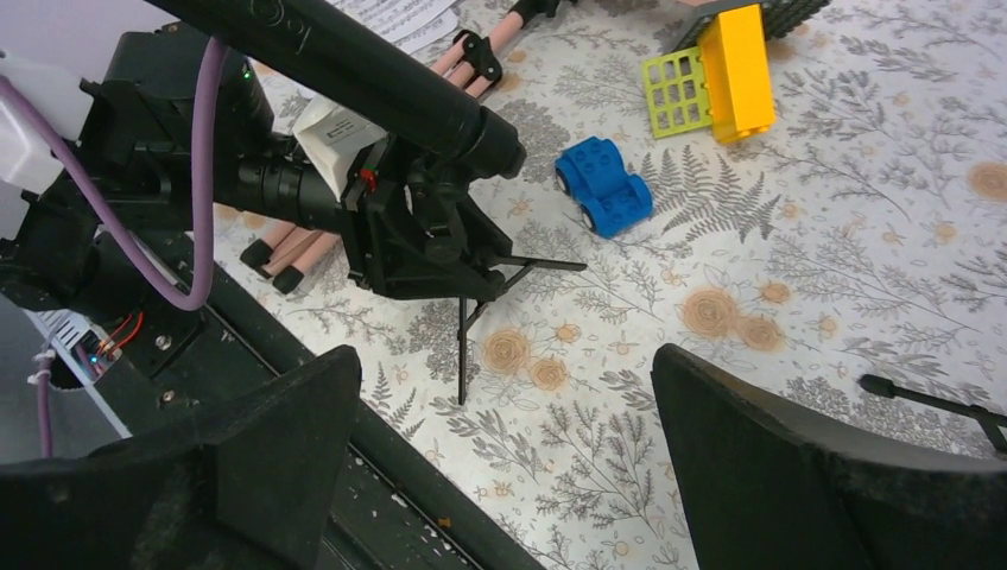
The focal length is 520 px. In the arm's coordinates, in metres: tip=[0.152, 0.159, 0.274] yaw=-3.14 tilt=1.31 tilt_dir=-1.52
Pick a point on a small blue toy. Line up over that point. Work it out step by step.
Small blue toy: at (609, 192)
Going straight down, the gripper lands at: (576, 460)
Error right in the picture ≈ 0.044 m
Error up in the picture ≈ 0.224 m
Picture right, in the arm's axes = (cos(yaw), sin(yaw)) = (cos(-3.14), sin(-3.14)) = (-1.000, -0.002)
Picture up, in the arm's axes = (-sin(yaw), cos(yaw)) = (0.002, -1.000)
Move = error right × picture right + error up × picture up = 0.044 × (-1.000, -0.002) + 0.224 × (0.002, -1.000) = (-0.044, -0.224) m
Target = tip + move = (0.152, 0.159) + (-0.044, -0.224) = (0.108, -0.065) m
Distance to move = √((-0.044)² + (-0.224)²) = 0.228 m
Lined up before moving (within 0.02 m)? 0.228 ≥ 0.02, so no
